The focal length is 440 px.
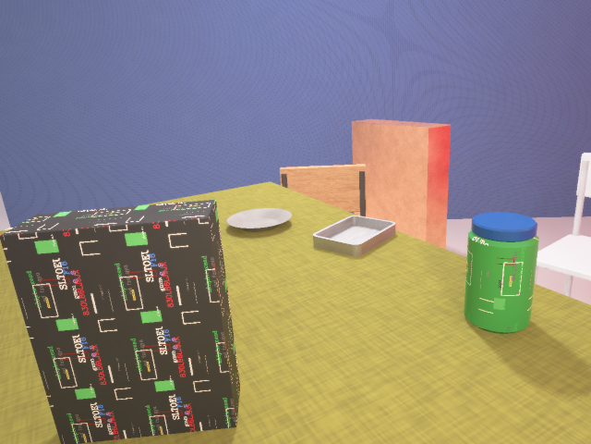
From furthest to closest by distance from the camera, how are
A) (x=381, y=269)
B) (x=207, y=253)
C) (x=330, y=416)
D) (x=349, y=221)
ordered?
(x=349, y=221), (x=381, y=269), (x=330, y=416), (x=207, y=253)

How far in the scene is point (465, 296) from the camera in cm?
55.8

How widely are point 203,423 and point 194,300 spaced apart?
0.425ft

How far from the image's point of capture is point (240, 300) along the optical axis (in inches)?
26.10

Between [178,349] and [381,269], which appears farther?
[381,269]

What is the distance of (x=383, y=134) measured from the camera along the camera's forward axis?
8.082 ft

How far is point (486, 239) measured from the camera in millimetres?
509

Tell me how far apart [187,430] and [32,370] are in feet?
0.803

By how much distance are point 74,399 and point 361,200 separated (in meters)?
1.820

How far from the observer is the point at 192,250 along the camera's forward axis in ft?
1.180

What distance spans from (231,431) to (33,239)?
9.67 inches

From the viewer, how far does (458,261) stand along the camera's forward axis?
2.433ft

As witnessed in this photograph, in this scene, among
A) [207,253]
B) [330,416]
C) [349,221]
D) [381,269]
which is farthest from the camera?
[349,221]

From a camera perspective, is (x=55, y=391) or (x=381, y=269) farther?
(x=381, y=269)

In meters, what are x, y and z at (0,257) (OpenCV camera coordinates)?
(-0.620, 0.075, 0.917)

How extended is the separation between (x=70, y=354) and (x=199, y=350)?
0.367 feet

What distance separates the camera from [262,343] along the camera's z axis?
1.800ft

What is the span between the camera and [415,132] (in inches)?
88.31

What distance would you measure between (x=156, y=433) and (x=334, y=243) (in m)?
0.476

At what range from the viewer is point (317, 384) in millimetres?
469

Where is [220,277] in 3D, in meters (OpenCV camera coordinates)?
(-0.068, 0.050, 0.392)

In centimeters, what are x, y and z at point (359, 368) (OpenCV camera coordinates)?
(7.2, 16.4, 48.9)
